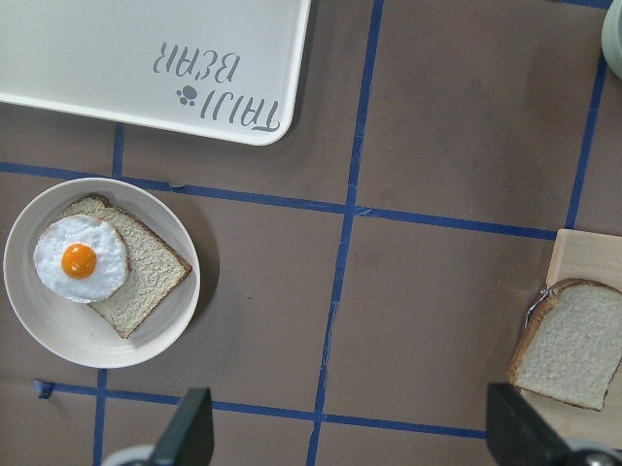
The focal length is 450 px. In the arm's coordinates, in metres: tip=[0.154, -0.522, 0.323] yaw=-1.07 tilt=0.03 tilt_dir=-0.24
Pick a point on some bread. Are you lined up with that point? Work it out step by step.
Bread: pixel (565, 361)
Going straight down, the gripper lands at: (319, 259)
Error right in the image ≈ 0.260 m
Error up in the image ≈ -0.116 m
Image right, in the arm's axes = (cos(yaw), sin(yaw)) = (cos(-1.07), sin(-1.07)) = (0.480, -0.877)
Image up, in the arm's axes = (-sin(yaw), cos(yaw)) = (0.877, 0.480)
Move = error right × image right + error up × image up = 0.260 × (0.480, -0.877) + (-0.116) × (0.877, 0.480) = (0.023, -0.284) m
New position = tip + move = (0.154, -0.522) + (0.023, -0.284) = (0.177, -0.806) m
Length of the move = √(0.023² + (-0.284)²) = 0.285 m
Lined up (within 0.02 m)? 0.285 ≥ 0.02, so no
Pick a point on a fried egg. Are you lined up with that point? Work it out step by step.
Fried egg: pixel (81, 252)
Going straight down, the gripper lands at: (319, 259)
Error right in the image ≈ -0.237 m
Error up in the image ≈ 0.018 m
Image right, in the arm's axes = (cos(yaw), sin(yaw)) = (cos(-1.07), sin(-1.07)) = (0.480, -0.877)
Image up, in the arm's axes = (-sin(yaw), cos(yaw)) = (0.877, 0.480)
Move = error right × image right + error up × image up = -0.237 × (0.480, -0.877) + 0.018 × (0.877, 0.480) = (-0.098, 0.216) m
New position = tip + move = (0.154, -0.522) + (-0.098, 0.216) = (0.056, -0.306) m
Length of the move = √((-0.098)² + 0.216²) = 0.237 m
Lined up (within 0.02 m)? 0.237 ≥ 0.02, so no
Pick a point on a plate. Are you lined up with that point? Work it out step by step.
Plate: pixel (68, 327)
Going straight down, the gripper lands at: (319, 259)
Error right in the image ≈ -0.271 m
Error up in the image ≈ -0.067 m
Image right, in the arm's axes = (cos(yaw), sin(yaw)) = (cos(-1.07), sin(-1.07)) = (0.480, -0.877)
Image up, in the arm's axes = (-sin(yaw), cos(yaw)) = (0.877, 0.480)
Move = error right × image right + error up × image up = -0.271 × (0.480, -0.877) + (-0.067) × (0.877, 0.480) = (-0.189, 0.206) m
New position = tip + move = (0.154, -0.522) + (-0.189, 0.206) = (-0.035, -0.316) m
Length of the move = √((-0.189)² + 0.206²) = 0.280 m
Lined up (within 0.02 m)? 0.280 ≥ 0.02, so no
